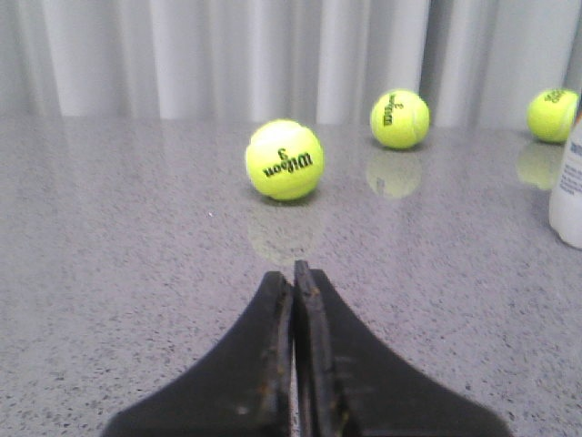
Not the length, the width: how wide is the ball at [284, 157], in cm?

6.7 centimeters

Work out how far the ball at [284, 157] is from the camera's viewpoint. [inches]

14.3 inches

